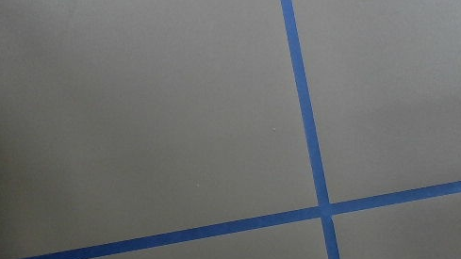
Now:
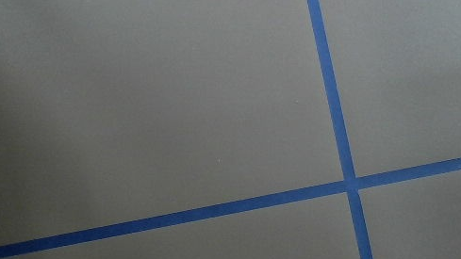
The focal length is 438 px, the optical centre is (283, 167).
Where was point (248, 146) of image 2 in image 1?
[227, 171]
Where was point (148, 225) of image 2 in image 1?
[128, 247]
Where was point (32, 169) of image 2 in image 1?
[15, 190]
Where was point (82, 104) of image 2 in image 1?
[65, 127]
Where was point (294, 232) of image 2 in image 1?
[269, 255]
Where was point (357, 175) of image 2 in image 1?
[331, 201]
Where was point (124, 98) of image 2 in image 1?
[107, 122]
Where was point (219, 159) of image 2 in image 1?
[198, 184]
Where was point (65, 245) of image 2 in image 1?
out of view
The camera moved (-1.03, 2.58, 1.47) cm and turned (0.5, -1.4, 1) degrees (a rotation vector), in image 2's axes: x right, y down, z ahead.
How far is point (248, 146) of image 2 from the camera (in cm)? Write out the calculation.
In image 1: (227, 171)
Lens distortion: small
With the camera's turn undone = (227, 171) rotated by (-0.5, 1.4, -1) degrees = (238, 176)
Disparity in y = 176 - 146 = 30 px
Pixels from centre = 176 - 167 = 9 px
Depth = (focal length * move down - pixels from centre * move ahead) / disparity = (438 * 2.58 - 9 * 1.47) / 30 = (1130.04 - 13.23) / 30 = 1116.81 / 30 = 37.2 cm
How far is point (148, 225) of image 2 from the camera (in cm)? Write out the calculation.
In image 1: (128, 247)
Lens distortion: small
With the camera's turn undone = (128, 247) rotated by (-0.5, 1.4, -1) degrees = (141, 253)
Disparity in y = 253 - 225 = 28 px
Pixels from centre = 253 - 167 = 86 px
Depth = (focal length * move down - pixels from centre * move ahead) / disparity = (438 * 2.58 - 86 * 1.47) / 28 = (1130.04 - 126.42) / 28 = 1003.62 / 28 = 35.8 cm
